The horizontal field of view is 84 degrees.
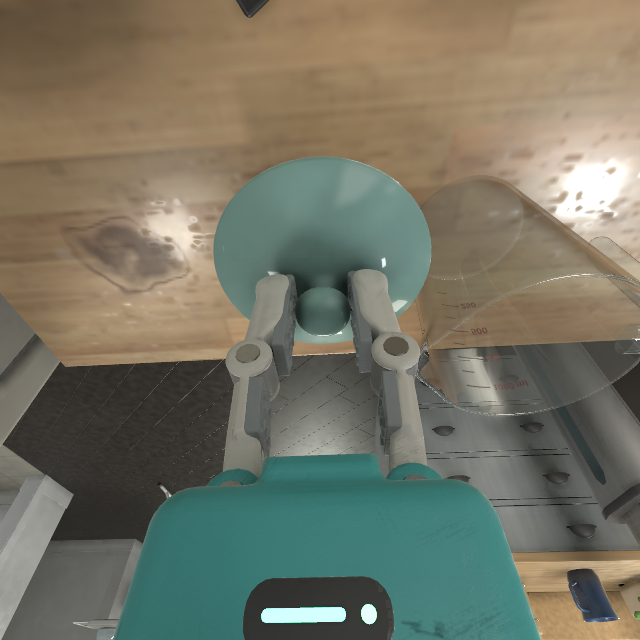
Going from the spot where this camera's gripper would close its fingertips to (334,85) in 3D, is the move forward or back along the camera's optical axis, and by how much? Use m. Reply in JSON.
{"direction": "forward", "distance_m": 0.113}

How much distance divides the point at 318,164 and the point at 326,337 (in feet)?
0.246

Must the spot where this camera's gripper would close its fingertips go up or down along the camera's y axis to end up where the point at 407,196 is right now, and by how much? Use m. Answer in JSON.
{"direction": "up", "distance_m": 0.039}

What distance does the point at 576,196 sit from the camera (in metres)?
0.285

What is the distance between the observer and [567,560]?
1064 millimetres

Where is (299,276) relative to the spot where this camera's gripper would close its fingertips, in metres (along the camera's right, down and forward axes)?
(-0.008, -0.012, 0.008)

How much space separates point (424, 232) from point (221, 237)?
7.4 cm

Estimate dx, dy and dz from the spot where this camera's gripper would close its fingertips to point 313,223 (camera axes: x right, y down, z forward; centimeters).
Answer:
(-0.3, -2.9, -0.3)

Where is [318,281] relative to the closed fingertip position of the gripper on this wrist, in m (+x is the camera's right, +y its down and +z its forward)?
(-0.001, -0.010, 0.006)

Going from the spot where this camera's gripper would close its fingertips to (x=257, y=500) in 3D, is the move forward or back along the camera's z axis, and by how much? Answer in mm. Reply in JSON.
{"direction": "back", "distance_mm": 64}

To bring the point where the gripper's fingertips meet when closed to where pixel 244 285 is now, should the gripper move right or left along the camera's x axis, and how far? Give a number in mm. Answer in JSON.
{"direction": "left", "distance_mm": 31}

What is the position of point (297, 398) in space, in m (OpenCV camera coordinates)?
(-0.131, 0.458, 2.050)

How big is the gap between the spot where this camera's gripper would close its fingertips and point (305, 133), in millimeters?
187

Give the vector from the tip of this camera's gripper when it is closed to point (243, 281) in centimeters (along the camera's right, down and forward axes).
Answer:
(-3.1, -1.1, 1.7)

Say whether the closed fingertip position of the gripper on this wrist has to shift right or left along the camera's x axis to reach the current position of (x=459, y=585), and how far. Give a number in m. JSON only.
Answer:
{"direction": "right", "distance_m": 0.018}

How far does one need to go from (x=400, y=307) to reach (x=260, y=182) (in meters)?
0.076

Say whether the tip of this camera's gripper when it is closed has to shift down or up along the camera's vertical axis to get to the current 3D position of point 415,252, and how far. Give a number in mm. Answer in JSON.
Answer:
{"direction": "up", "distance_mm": 22}

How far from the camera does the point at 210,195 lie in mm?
284

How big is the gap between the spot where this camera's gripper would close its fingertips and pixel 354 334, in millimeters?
18

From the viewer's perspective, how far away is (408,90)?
235 mm
